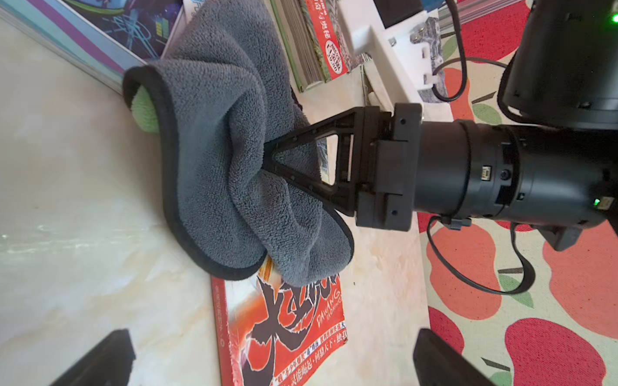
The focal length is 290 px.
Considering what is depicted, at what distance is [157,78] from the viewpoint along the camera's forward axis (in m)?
0.13

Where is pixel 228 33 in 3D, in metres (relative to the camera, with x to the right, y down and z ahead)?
(-0.051, -0.093, 0.172)

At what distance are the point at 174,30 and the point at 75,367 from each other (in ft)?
0.59

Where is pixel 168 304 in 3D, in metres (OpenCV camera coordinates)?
(-0.085, 0.062, 0.168)

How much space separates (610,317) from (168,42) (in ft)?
2.53

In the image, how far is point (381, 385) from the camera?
0.41 metres

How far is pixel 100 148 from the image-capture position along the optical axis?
0.465 feet

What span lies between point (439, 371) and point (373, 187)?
8.5 cm

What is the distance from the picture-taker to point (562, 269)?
23.88 inches

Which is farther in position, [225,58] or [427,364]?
[225,58]

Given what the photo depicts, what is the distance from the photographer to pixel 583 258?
0.59m

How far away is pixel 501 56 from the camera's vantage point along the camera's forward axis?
2.209 ft

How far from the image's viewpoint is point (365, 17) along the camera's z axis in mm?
169

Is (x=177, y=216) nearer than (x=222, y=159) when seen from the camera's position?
Yes

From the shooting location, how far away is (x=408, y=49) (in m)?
0.18

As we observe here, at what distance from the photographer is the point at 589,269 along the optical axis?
1.929 ft

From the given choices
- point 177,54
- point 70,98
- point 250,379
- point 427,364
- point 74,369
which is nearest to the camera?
point 74,369

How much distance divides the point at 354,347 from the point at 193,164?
0.30 meters

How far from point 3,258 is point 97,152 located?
5.8 centimetres

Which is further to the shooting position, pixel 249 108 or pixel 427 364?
pixel 249 108

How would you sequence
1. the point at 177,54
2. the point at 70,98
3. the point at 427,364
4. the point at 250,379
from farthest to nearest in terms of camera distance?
the point at 250,379
the point at 177,54
the point at 70,98
the point at 427,364

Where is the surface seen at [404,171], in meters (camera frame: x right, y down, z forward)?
(0.047, -0.011, 0.154)

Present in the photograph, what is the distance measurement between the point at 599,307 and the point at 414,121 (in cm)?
65.1
